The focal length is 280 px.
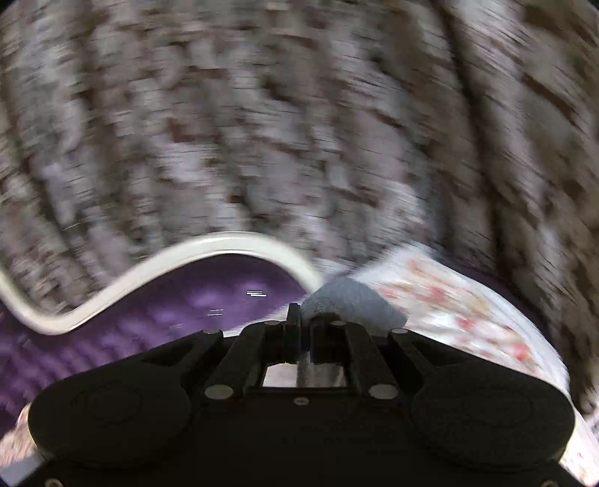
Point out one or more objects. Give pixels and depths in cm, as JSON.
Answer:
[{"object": "purple tufted headboard", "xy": [187, 300], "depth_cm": 52.2}]

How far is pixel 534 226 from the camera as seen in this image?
0.899ft

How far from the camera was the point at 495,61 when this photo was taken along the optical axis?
21.5 centimetres

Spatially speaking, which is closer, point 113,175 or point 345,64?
point 345,64

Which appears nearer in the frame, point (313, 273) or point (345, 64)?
point (345, 64)

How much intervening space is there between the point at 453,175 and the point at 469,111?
0.408 feet

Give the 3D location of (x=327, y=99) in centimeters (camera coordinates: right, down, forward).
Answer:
(4.2, -25.0, 42.8)

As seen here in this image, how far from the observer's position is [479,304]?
0.357 meters

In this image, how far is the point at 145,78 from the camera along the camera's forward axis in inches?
14.54

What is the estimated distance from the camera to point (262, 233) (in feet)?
1.836

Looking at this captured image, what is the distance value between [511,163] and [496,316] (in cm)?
21.4

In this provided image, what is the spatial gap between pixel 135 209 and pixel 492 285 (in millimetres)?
669

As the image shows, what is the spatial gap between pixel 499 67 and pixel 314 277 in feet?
1.677

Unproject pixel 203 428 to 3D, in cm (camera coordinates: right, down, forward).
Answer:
(-2.0, 3.6, 4.5)

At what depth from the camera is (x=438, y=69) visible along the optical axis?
0.316 meters

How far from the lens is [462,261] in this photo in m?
0.459

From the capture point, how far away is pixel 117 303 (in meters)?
0.515

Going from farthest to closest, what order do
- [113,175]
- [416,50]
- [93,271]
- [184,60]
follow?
[93,271] → [113,175] → [184,60] → [416,50]
